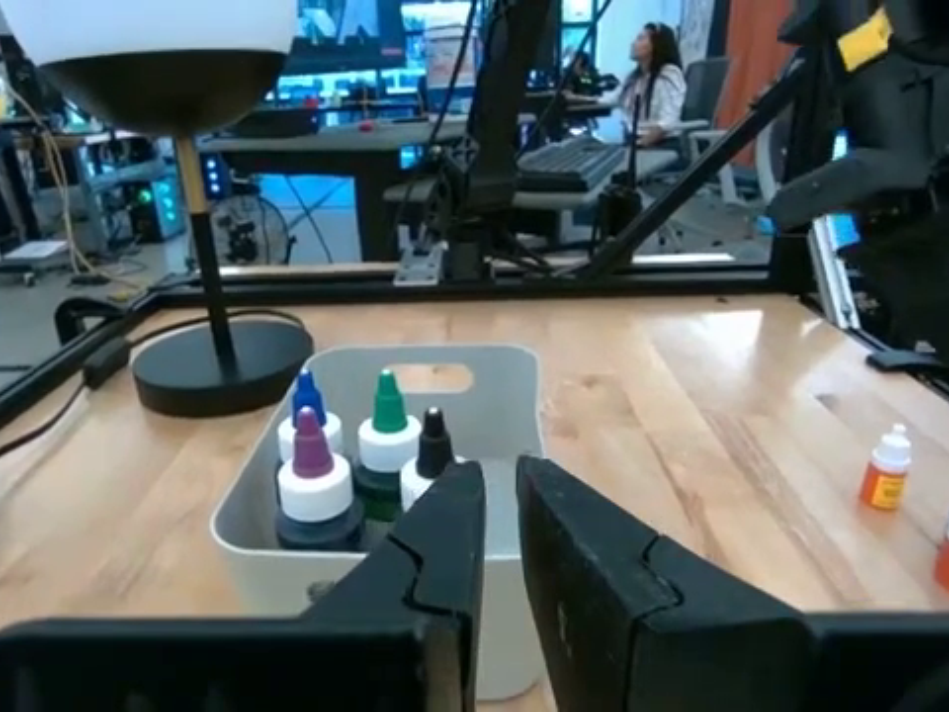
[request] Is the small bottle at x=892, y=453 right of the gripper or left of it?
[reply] Looks like right.
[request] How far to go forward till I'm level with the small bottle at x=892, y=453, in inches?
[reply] 8.7 inches from the fingertips.
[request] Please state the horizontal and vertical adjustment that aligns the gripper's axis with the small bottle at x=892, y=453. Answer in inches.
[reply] Go 9.7 inches to the right and 4.5 inches down.
